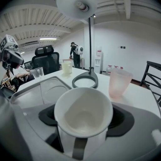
the pink cup at x=119, y=82 distance from viewpoint: 0.12 m
estimated depth of point x=78, y=43: 2.54 m
estimated depth of point x=108, y=87: 0.22 m
point x=88, y=62 depth value: 2.50 m
point x=88, y=62–the pink cup at x=119, y=82 distance: 2.60 m
depth gap point x=92, y=67 vs point x=51, y=100: 2.27 m
nearer item, point x=109, y=63 vs point x=88, y=56: Point x=109, y=63
